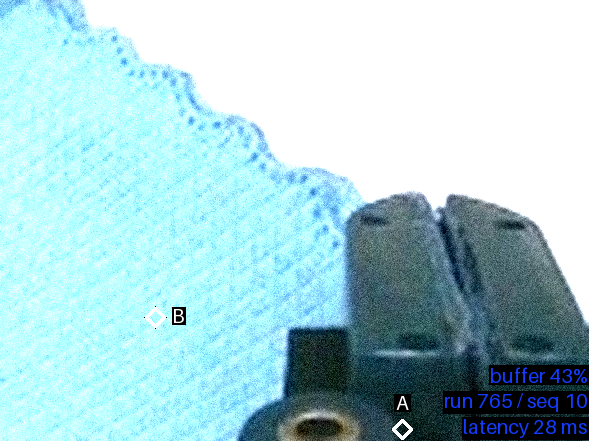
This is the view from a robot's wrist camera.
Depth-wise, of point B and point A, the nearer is point A.
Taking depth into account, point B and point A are 3.9 cm apart.
